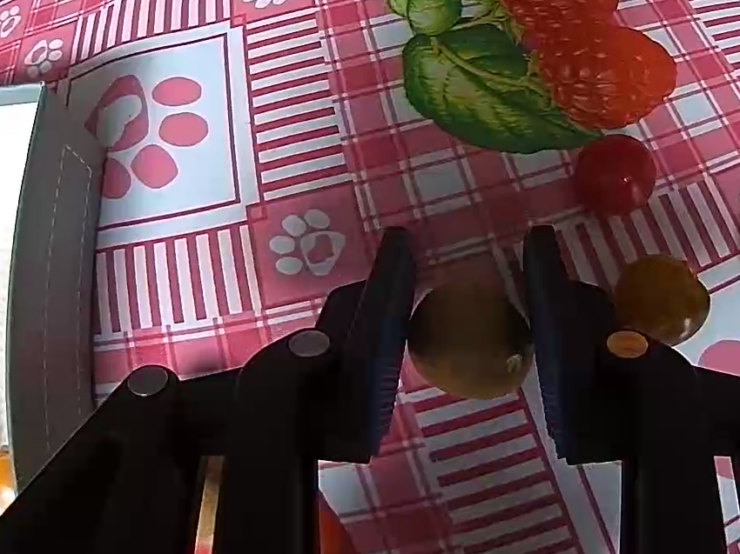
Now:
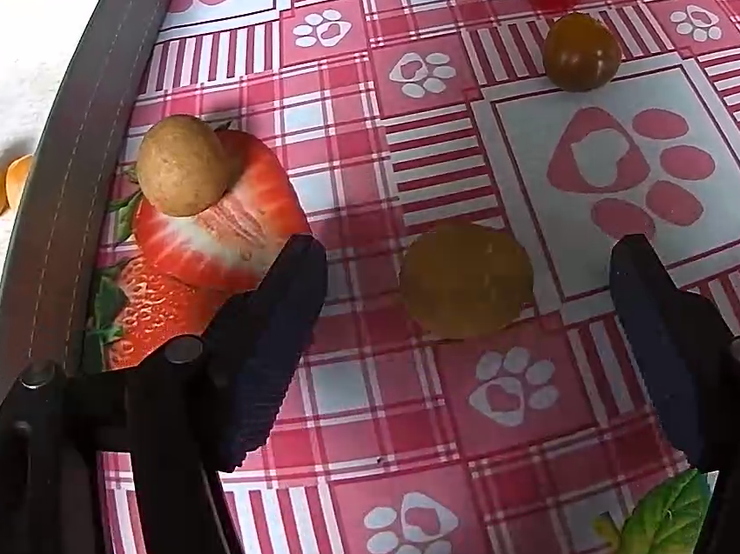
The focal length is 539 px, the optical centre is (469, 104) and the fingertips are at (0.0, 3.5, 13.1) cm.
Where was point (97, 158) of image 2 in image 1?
[73, 429]
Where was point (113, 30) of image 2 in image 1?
[44, 261]
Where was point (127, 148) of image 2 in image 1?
[101, 411]
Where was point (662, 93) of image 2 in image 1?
[735, 316]
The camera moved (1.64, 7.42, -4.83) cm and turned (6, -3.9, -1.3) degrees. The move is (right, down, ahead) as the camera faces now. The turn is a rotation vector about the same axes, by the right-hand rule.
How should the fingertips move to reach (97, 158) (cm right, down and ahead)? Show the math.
In image 1: (73, 429)
Lens distortion: too large to triangulate
Estimated depth ≈ 12.6 cm
Right of the camera ≈ -10.6 cm
Down from the camera ≈ 1.5 cm
Offset = (right, down, depth) − fingertips = (-10.6, 1.5, 12.6) − (0.0, 3.5, 13.1) = (-10.6, -2.0, -0.5) cm
Is that point where the fingertips would close? no
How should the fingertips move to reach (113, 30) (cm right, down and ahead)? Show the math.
In image 1: (44, 261)
Lens distortion: too large to triangulate
Estimated depth ≈ 13.9 cm
Right of the camera ≈ -11.0 cm
Down from the camera ≈ -2.3 cm
Offset = (right, down, depth) − fingertips = (-11.0, -2.3, 13.9) − (0.0, 3.5, 13.1) = (-11.0, -5.8, 0.8) cm
Is that point where the fingertips would close? no
